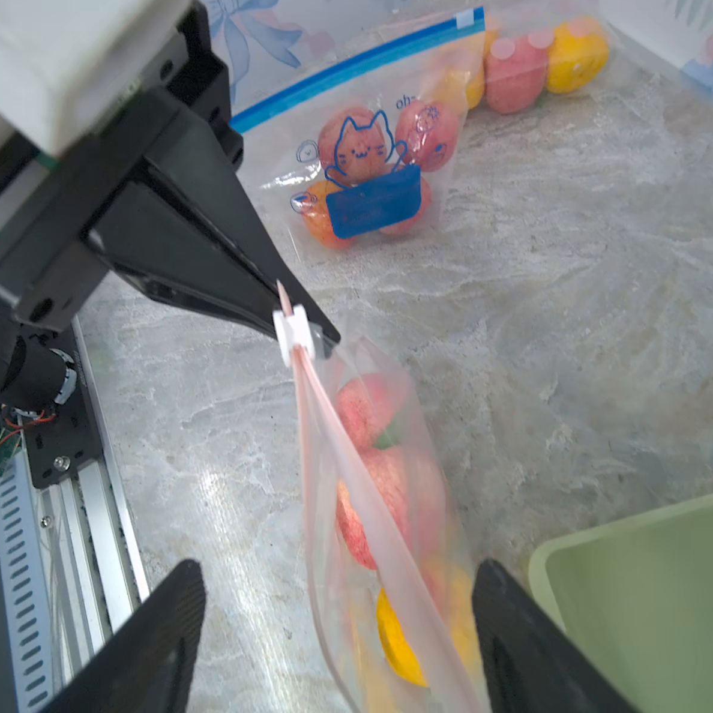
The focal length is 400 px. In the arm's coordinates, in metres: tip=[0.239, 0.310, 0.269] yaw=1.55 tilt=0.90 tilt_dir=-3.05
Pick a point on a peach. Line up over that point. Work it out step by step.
Peach: at (430, 123)
Spot straight below the gripper: (388, 562)
Error right in the picture ≈ 0.054 m
Error up in the picture ≈ 0.326 m
Picture right, in the arm's axes = (cos(yaw), sin(yaw)) = (cos(1.55), sin(1.55)) = (0.021, 1.000)
Picture up, in the arm's axes = (-sin(yaw), cos(yaw)) = (-1.000, 0.021)
Move = error right × picture right + error up × picture up = 0.054 × (0.021, 1.000) + 0.326 × (-1.000, 0.021) = (-0.325, 0.061) m
Goal = tip + move = (0.239, 0.310) + (-0.325, 0.061) = (-0.086, 0.371) m
Length of the move = √((-0.325)² + 0.061²) = 0.331 m
Lined up before the move (within 0.02 m)? 0.331 ≥ 0.02, so no
